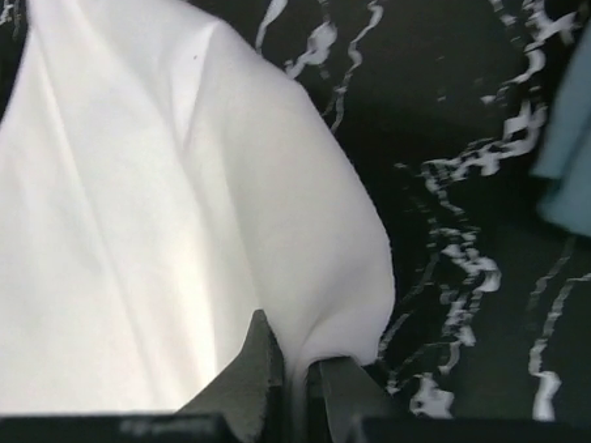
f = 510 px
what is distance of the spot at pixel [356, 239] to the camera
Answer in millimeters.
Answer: 126
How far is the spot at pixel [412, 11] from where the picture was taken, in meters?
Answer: 0.252
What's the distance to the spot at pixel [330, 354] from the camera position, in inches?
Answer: 4.2
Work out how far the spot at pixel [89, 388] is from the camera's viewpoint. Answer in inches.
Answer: 9.8
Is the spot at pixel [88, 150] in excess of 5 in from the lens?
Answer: yes
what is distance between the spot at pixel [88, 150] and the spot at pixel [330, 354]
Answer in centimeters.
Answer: 18.6
